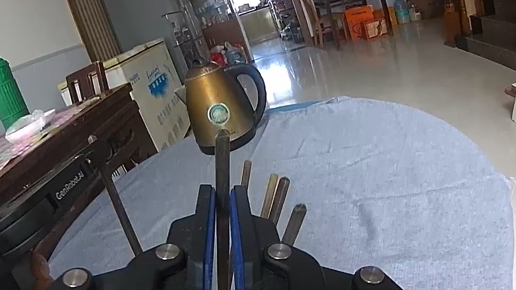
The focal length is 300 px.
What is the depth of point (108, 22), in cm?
304.3
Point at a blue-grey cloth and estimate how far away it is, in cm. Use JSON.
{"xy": [398, 192], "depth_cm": 39.1}
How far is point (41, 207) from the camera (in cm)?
12.0
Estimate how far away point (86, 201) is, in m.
0.74
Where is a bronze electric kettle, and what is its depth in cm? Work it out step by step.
Location: (217, 102)
Edge pixels: (210, 62), (243, 144)
Size in the image = sqrt((243 - 210)**2 + (144 - 62)**2) = 88 px
Real size ~ 21.9 cm
Depth = focal length * real size / size in the image = 300 * 21.9 / 88 = 74.7 cm
